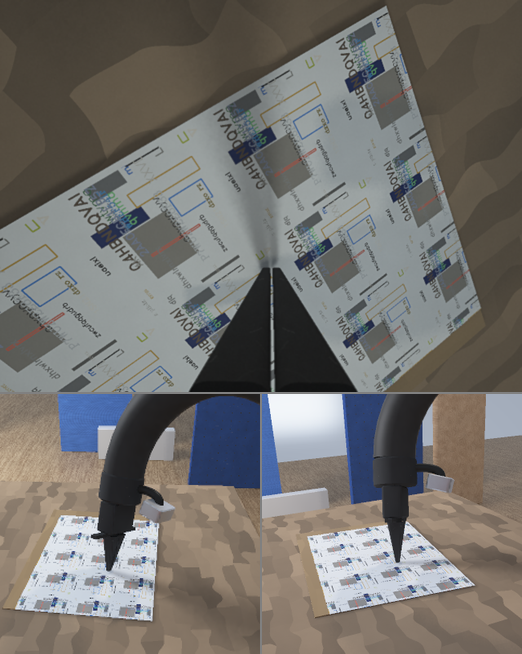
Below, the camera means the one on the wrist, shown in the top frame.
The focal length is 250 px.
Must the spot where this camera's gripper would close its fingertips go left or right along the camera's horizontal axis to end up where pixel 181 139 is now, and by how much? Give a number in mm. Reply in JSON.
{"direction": "left", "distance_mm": 38}

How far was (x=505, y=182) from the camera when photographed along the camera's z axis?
0.546ft

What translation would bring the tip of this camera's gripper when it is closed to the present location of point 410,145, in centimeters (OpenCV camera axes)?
(7.7, -6.6, 1.1)

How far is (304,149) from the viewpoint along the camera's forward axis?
120 millimetres

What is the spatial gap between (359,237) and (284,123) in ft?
0.249

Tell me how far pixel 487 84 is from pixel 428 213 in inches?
3.25

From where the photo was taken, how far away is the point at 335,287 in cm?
14.1

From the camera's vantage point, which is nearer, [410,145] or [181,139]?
[181,139]

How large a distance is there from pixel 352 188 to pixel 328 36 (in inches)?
2.88

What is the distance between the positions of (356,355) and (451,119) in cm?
15.3

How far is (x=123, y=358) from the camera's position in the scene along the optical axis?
0.114 meters

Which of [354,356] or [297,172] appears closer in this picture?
[297,172]

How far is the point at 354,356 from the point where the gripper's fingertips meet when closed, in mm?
87

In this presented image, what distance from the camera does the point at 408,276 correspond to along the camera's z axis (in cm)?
15.5

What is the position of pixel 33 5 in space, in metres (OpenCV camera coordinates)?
(-0.077, -0.064, 0.084)

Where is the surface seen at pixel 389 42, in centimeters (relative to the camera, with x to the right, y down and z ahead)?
(6.3, -7.4, 12.1)

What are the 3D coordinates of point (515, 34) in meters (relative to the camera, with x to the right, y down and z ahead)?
(0.148, -0.094, 0.145)

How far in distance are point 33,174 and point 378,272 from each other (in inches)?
6.77

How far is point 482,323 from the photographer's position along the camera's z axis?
187 millimetres

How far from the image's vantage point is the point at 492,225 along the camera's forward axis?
17.1cm

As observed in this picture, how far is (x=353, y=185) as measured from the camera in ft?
0.430

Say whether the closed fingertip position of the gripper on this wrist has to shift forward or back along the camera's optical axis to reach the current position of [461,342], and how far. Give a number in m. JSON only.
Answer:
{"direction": "forward", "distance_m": 0.058}

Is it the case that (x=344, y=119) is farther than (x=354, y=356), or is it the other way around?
(x=354, y=356)

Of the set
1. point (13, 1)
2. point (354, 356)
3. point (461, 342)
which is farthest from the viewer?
point (461, 342)

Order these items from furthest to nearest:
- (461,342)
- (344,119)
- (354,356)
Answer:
1. (461,342)
2. (354,356)
3. (344,119)

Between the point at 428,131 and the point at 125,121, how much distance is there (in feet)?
0.506

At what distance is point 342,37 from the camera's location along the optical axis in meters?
0.114
